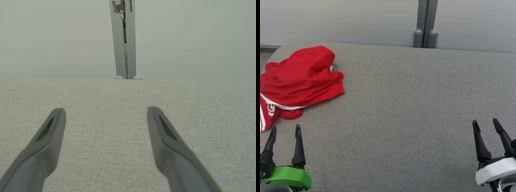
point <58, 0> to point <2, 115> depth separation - 0.326 m.
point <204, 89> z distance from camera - 0.418 m.
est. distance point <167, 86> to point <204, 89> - 0.068 m.
